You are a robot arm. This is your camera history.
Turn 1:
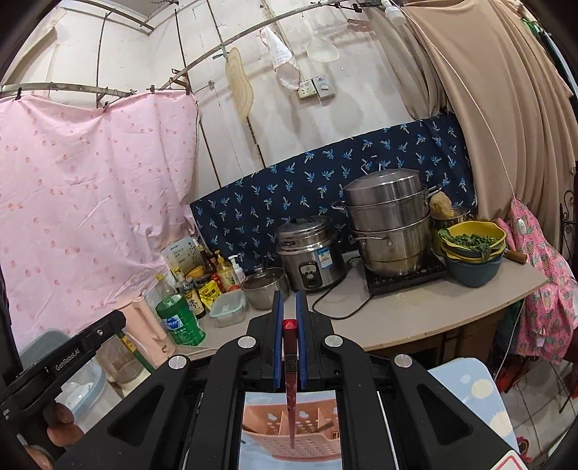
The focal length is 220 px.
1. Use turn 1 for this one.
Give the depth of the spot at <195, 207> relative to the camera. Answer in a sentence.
The photo places the spot at <195, 207> at a depth of 117.0 centimeters.
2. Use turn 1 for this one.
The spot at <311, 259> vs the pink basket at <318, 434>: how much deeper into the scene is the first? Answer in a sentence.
Behind the pink basket at <318, 434>, at a greater camera distance, sits the spot at <311, 259>, by 57.3 centimeters.
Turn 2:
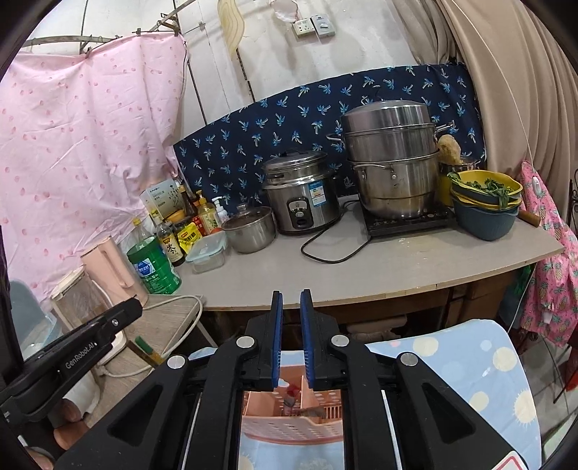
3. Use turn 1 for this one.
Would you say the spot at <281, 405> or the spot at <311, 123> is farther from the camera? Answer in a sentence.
Of the pair the spot at <281, 405> and the spot at <311, 123>, the one farther out is the spot at <311, 123>.
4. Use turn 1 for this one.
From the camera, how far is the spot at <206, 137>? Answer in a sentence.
The photo places the spot at <206, 137> at a depth of 113.1 centimeters.
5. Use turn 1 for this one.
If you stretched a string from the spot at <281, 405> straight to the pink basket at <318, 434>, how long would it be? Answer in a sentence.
The straight-line distance between the spot at <281, 405> and the pink basket at <318, 434> is 9.1 centimeters.
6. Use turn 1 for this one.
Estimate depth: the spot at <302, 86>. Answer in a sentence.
Along the camera's viewing axis, the spot at <302, 86> is 91.1 centimeters out.
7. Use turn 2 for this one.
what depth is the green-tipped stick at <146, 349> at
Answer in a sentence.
The green-tipped stick at <146, 349> is at a depth of 18.2 centimeters.
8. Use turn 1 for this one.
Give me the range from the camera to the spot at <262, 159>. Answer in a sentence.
Seen from the camera, the spot at <262, 159> lies at a depth of 111.3 centimeters.
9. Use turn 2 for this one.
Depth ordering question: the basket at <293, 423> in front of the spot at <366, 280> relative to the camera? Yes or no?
yes
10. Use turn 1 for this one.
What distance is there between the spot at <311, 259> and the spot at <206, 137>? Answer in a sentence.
Between the spot at <311, 259> and the spot at <206, 137>, the distance is 93.5 centimeters.
